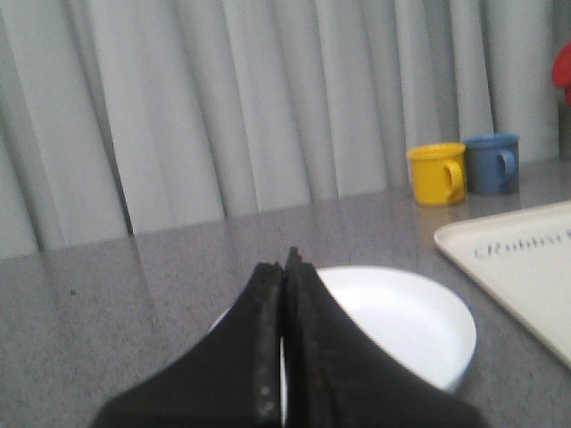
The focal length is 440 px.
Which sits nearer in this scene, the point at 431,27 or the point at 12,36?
the point at 12,36

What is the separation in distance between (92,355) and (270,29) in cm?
51.7

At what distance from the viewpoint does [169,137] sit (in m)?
0.70

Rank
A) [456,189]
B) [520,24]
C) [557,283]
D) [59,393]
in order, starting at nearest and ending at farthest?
[59,393] → [557,283] → [456,189] → [520,24]

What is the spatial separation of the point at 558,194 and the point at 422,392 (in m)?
0.59

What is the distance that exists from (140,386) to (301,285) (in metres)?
0.05

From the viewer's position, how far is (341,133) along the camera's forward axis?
72.1cm

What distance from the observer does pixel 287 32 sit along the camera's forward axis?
27.37 inches

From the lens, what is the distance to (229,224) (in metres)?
0.69

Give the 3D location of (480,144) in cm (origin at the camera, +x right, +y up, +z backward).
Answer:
(26.9, 7.0, -61.0)

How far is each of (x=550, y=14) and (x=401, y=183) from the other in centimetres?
34.7

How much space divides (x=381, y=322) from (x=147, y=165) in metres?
0.49

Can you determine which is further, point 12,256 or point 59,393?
point 12,256

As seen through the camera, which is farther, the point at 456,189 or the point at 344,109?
the point at 344,109

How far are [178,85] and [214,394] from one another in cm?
67.0

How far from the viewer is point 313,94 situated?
2.354 feet

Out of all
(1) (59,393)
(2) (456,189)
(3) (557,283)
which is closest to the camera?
(1) (59,393)

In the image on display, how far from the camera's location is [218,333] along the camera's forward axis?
0.271 feet

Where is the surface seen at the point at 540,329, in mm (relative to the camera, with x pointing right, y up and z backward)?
(164, -87, -285)

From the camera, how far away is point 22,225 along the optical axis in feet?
2.31

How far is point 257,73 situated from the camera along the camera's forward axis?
0.69 m

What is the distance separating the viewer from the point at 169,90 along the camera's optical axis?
26.83 inches

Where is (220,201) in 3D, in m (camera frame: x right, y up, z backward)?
(-0.110, -0.011, -0.733)
